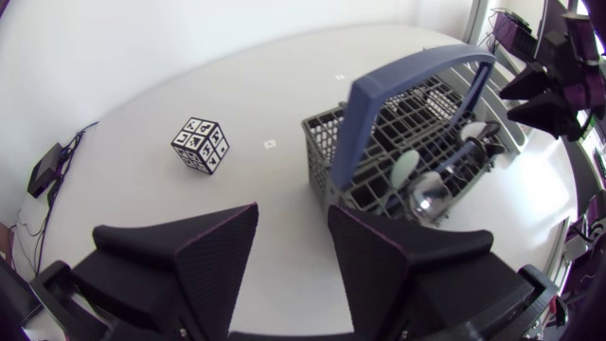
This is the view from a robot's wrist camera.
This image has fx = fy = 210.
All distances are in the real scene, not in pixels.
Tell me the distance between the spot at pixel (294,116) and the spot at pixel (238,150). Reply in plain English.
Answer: They're about 119 mm apart.
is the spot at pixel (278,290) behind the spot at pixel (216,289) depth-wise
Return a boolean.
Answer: true
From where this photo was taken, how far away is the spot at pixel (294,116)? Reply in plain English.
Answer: Roughly 387 mm.
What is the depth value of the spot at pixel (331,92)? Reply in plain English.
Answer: About 422 mm.
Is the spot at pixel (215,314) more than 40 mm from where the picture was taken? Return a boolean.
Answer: true
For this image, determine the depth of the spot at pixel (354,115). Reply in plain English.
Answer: Estimated at 113 mm.
